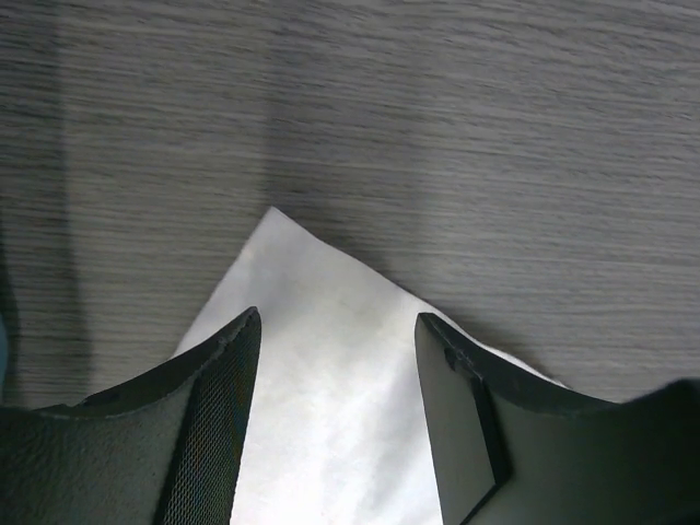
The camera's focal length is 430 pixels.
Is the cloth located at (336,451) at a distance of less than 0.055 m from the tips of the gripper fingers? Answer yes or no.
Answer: no
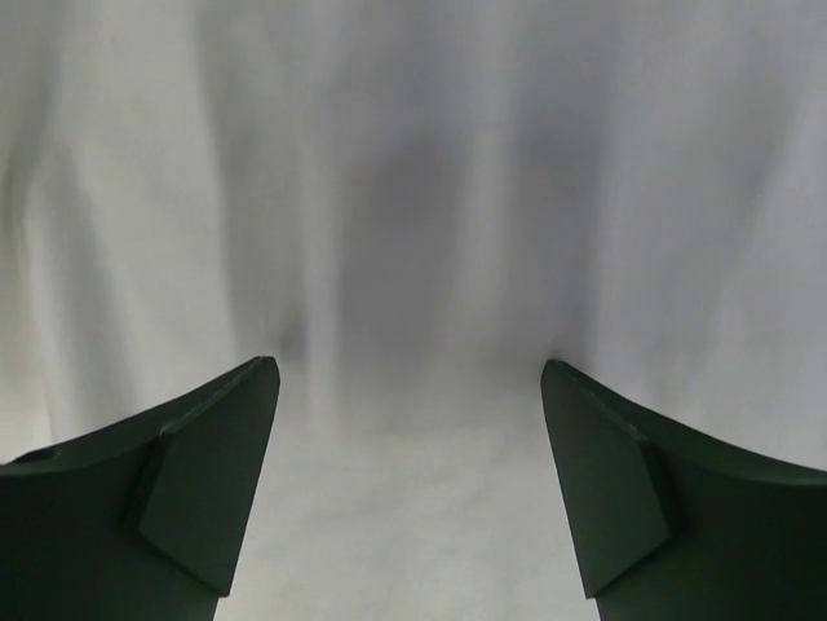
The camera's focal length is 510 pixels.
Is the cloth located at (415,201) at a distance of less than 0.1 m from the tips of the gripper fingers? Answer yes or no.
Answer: yes
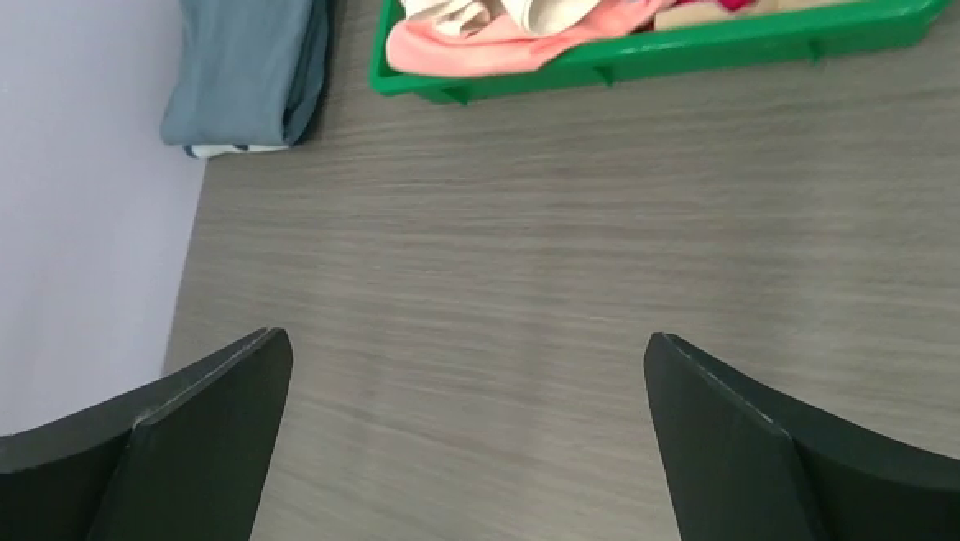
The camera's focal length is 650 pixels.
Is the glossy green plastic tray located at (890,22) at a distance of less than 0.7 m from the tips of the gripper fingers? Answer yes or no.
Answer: yes
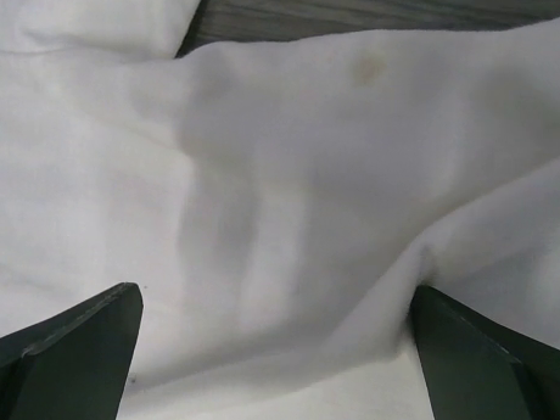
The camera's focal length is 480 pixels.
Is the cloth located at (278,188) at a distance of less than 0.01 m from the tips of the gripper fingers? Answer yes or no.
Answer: no
